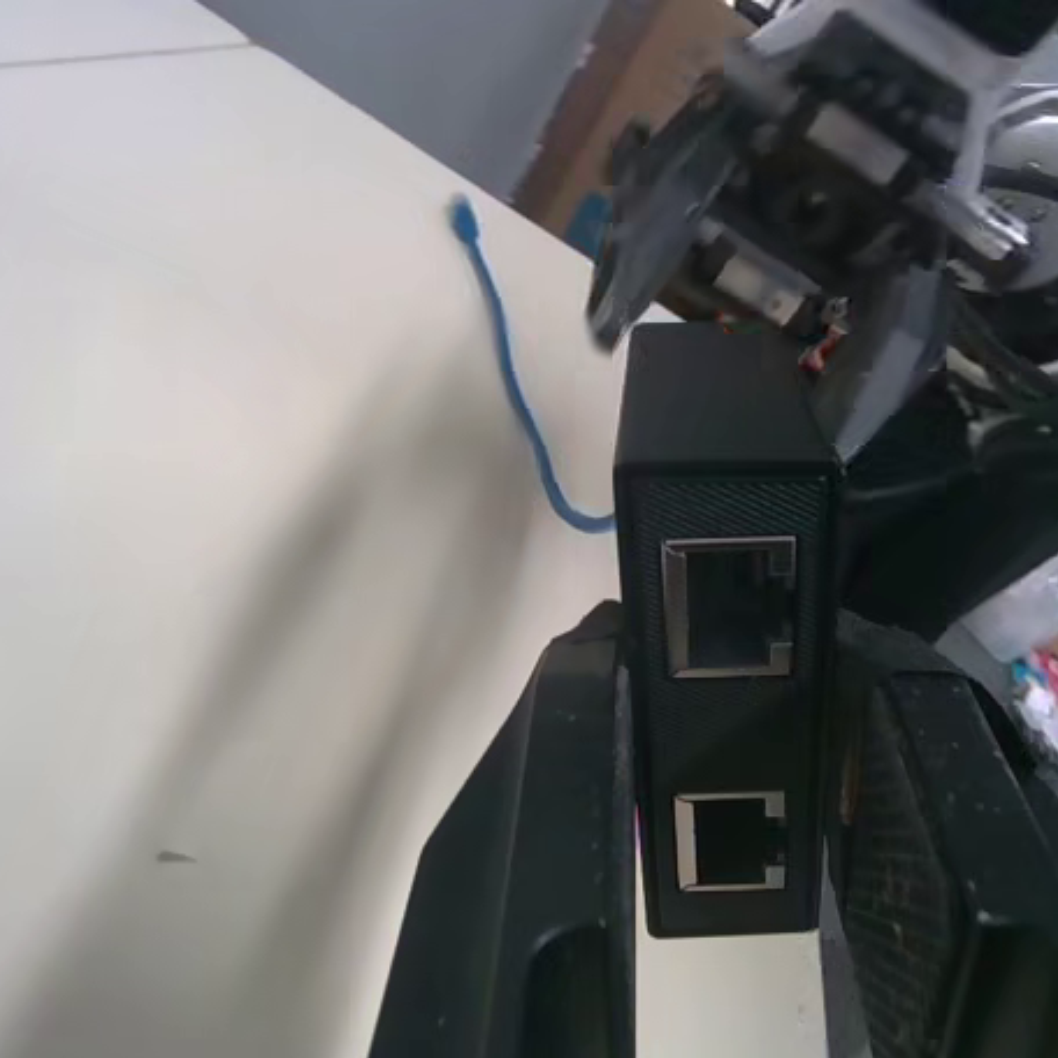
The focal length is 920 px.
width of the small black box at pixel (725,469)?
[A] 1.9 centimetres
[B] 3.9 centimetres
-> [A] 1.9 centimetres
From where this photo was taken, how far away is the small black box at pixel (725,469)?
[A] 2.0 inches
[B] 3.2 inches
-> [B] 3.2 inches
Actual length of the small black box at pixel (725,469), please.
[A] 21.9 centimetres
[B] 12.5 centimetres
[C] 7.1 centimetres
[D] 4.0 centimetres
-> [C] 7.1 centimetres
